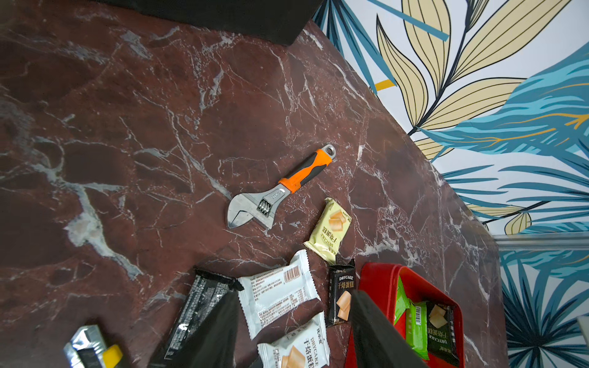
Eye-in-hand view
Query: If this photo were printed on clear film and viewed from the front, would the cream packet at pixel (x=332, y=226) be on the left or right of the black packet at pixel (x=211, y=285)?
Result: Right
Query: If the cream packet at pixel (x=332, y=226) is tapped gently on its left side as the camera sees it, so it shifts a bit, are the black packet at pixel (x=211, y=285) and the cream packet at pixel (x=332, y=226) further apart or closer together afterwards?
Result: Further apart
